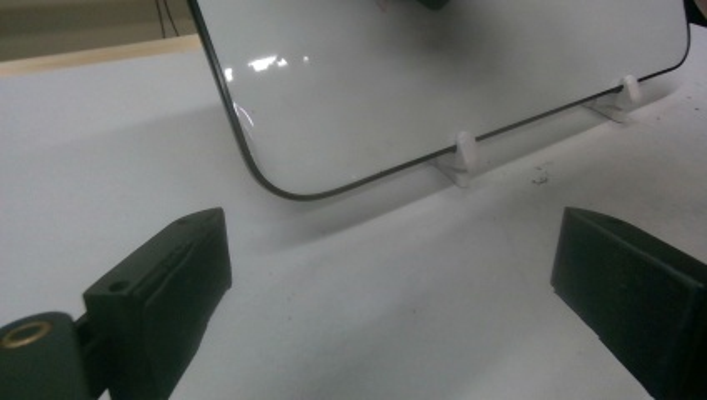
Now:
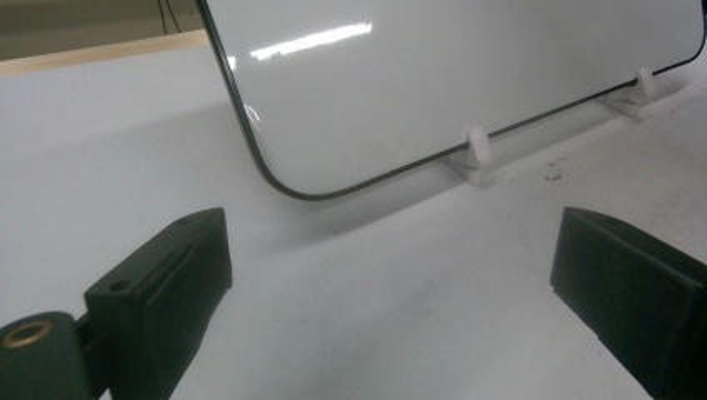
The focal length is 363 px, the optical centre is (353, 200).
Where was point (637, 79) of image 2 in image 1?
[623, 85]
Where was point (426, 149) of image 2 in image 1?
[414, 151]
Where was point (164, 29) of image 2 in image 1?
[162, 33]
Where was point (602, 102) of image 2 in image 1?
[589, 107]
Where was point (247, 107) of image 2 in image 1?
[238, 109]
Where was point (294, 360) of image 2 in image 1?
[281, 357]
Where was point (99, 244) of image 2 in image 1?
[91, 242]
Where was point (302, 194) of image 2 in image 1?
[292, 194]
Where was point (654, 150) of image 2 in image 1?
[639, 155]
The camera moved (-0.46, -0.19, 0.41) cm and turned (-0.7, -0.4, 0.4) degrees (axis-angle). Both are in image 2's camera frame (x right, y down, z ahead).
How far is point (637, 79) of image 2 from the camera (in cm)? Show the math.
Match in image 1: (623, 85)
Lens distortion: small
Corrected for the turn = (623, 85) rotated by (0.7, 0.4, -0.4) degrees = (627, 78)
Parallax in x = 627 − 637 = -10 px
Pixels from centre = 627 − 353 = 274 px
Depth = (focal length × move right − pixels from centre × move ahead) ÷ parallax = (363 × (-0.46) − 274 × 0.41) ÷ (-10) = (-166.98 − 112.34) ÷ (-10) = -279.32 ÷ (-10) = 27.9 cm
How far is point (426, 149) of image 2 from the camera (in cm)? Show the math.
Match in image 1: (414, 151)
Lens distortion: small
Corrected for the turn = (414, 151) rotated by (0.7, 0.4, -0.4) degrees = (416, 146)
Parallax in x = 416 − 426 = -10 px
Pixels from centre = 416 − 353 = 63 px
Depth = (focal length × move right − pixels from centre × move ahead) ÷ parallax = (363 × (-0.46) − 63 × 0.41) ÷ (-10) = (-166.98 − 25.83) ÷ (-10) = -192.81 ÷ (-10) = 19.3 cm
